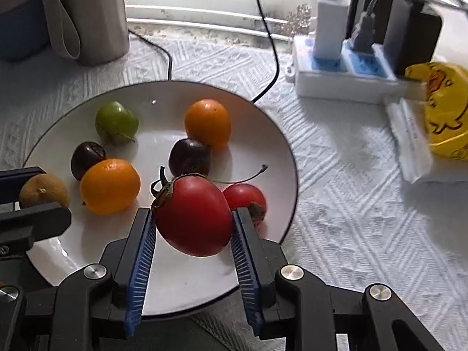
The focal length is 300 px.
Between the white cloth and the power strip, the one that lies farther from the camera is the power strip.
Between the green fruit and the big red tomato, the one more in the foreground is the big red tomato.
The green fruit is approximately 1.3 inches in width.
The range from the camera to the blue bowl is 10.9 inches.
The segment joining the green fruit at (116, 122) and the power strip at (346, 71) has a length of 7.7 inches.
